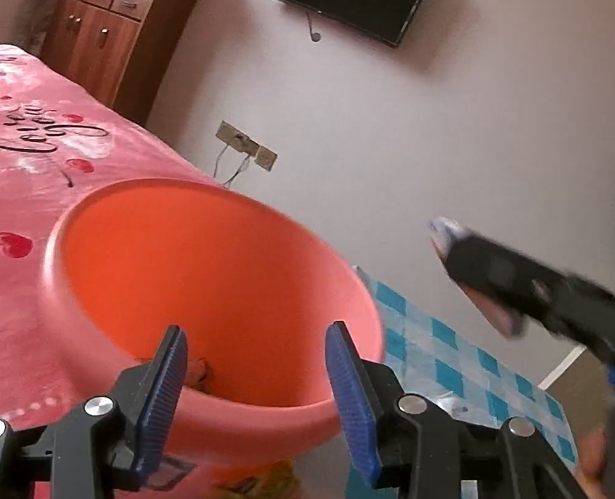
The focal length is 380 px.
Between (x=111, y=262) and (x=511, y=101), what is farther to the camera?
(x=511, y=101)

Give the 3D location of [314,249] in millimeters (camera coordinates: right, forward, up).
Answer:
(6, 308, 0)

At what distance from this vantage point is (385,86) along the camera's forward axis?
1468 millimetres

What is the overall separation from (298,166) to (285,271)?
4.742 feet

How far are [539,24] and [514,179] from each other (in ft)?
2.241

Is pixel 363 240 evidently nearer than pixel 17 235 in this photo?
No

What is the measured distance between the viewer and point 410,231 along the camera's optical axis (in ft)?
5.296

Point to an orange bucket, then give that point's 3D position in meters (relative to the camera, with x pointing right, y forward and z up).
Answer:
(200, 280), at (-0.091, 0.314, -0.027)

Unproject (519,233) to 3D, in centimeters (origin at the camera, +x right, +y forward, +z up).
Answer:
(91.7, 144.3, 6.1)

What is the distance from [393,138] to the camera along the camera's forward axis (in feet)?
4.999

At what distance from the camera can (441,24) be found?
1300mm

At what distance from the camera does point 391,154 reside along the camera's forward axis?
154.9 cm

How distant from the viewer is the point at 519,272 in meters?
0.114

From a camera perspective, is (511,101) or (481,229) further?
(481,229)

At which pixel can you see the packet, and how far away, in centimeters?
[447,231], 13.4 centimeters

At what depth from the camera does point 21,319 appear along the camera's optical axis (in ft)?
1.109

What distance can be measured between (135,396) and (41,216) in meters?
0.540

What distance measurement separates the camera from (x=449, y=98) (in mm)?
1389

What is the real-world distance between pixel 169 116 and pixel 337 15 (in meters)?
1.062

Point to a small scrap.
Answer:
(200, 372)
